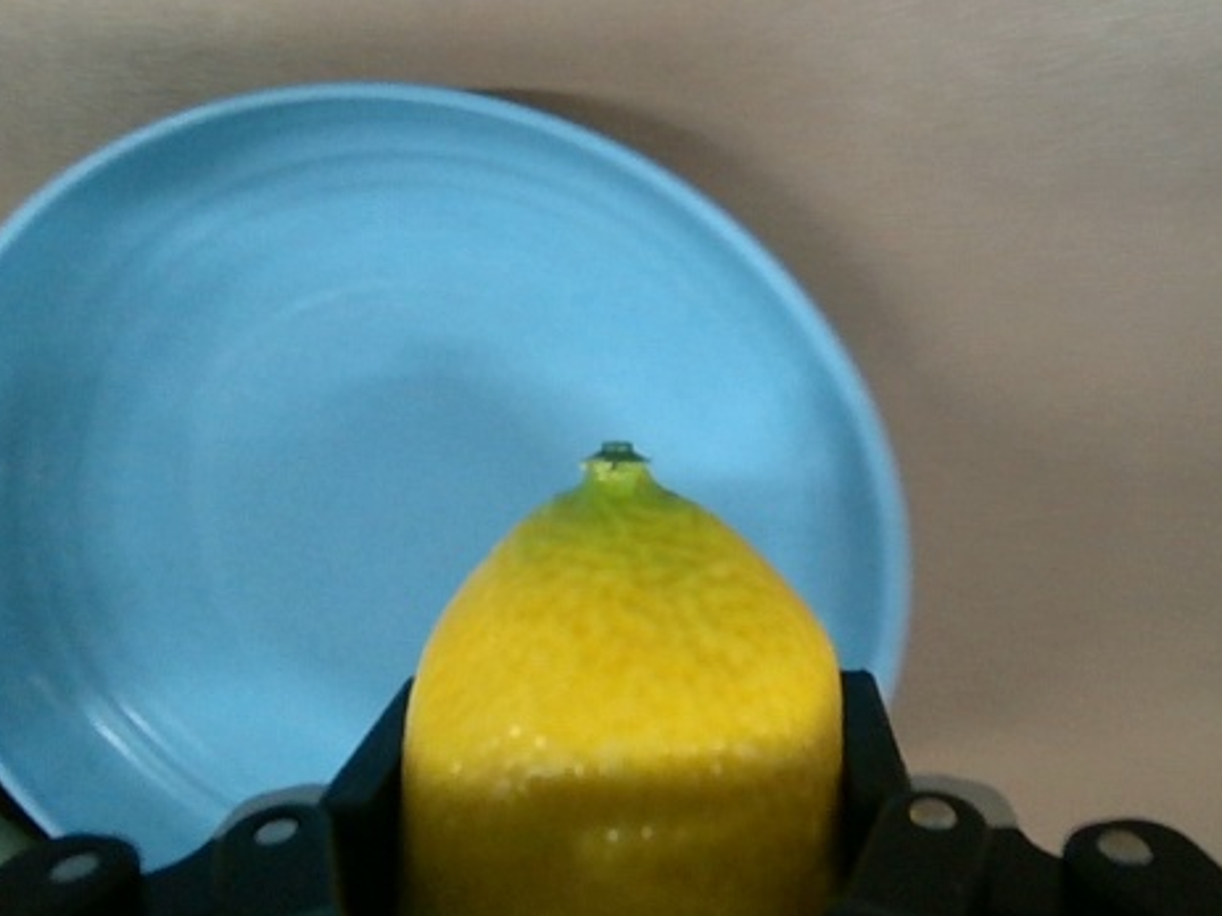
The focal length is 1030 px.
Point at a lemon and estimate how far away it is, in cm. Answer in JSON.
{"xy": [616, 735], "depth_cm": 11.5}
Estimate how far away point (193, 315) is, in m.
0.200
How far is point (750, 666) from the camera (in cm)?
12.4
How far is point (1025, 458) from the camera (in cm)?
21.9
